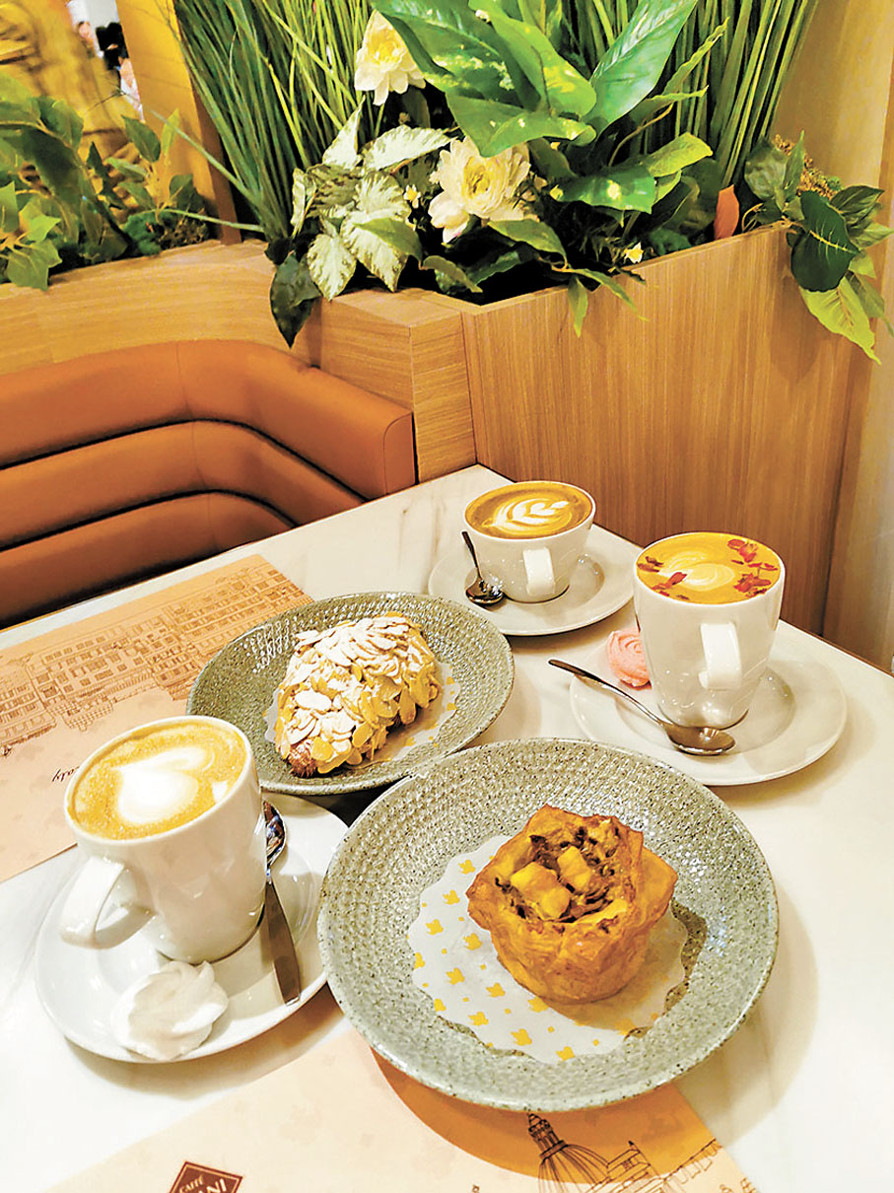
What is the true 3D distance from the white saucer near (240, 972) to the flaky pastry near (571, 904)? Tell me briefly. About 17.4 centimeters apart.
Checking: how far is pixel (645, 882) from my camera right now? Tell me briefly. 60.1 centimeters, roughly.
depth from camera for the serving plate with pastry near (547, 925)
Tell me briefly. It's roughly 58.8 centimeters from the lens.
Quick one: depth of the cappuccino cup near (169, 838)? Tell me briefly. 58.8 centimeters or so.
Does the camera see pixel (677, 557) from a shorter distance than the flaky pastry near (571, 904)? Nope.
